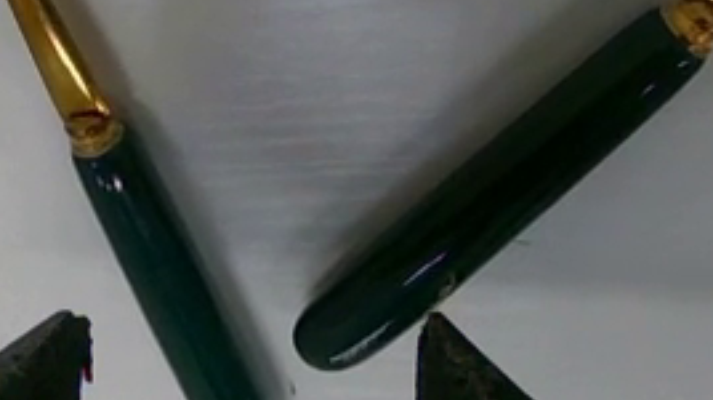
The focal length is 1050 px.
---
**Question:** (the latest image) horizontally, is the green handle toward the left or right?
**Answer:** right

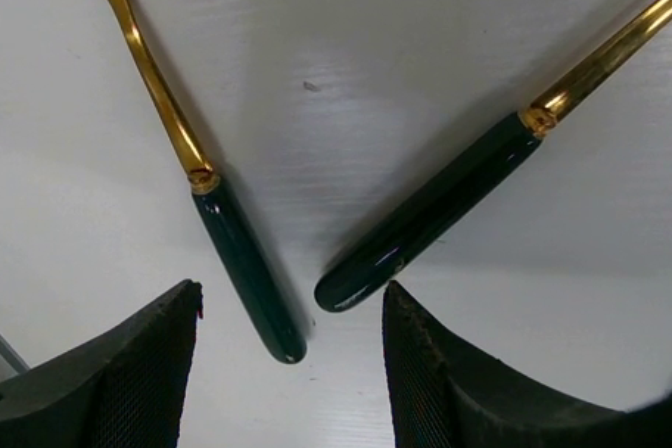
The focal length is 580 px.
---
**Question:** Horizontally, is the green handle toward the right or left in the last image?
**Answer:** right

